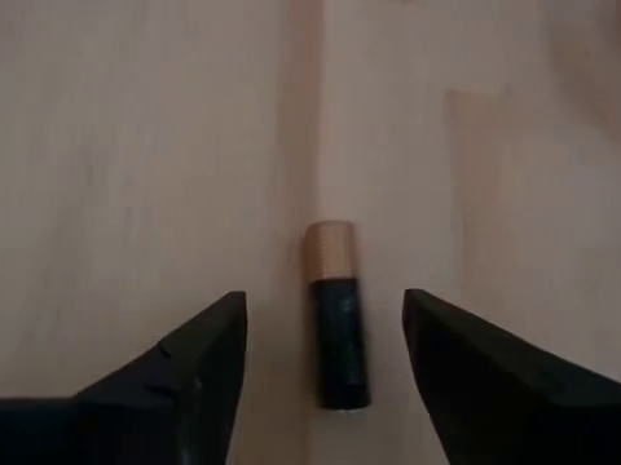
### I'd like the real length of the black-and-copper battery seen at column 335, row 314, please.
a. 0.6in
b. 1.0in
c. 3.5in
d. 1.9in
d

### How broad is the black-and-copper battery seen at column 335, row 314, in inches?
0.5in

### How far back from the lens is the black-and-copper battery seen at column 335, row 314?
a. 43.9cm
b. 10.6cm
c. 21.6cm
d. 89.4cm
b

